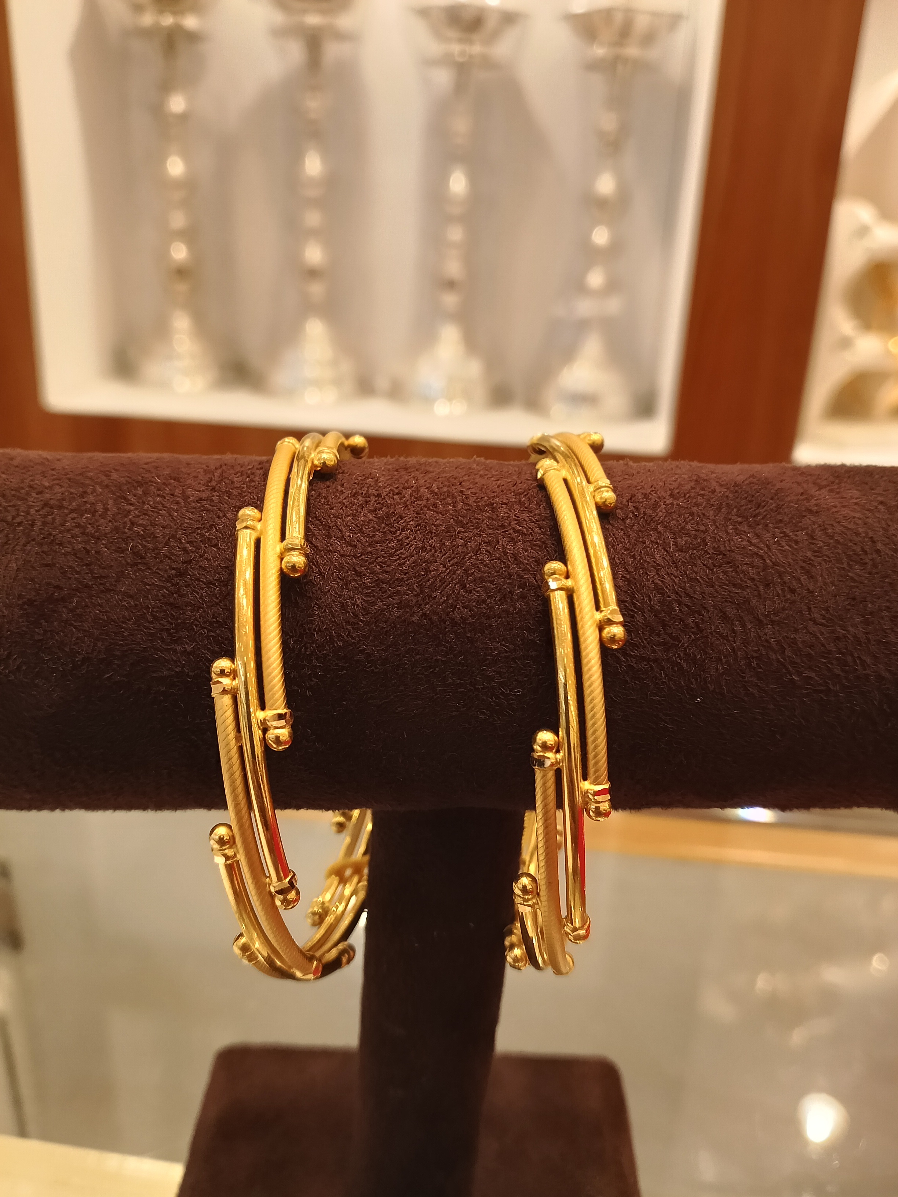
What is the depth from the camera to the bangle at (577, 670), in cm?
12.0
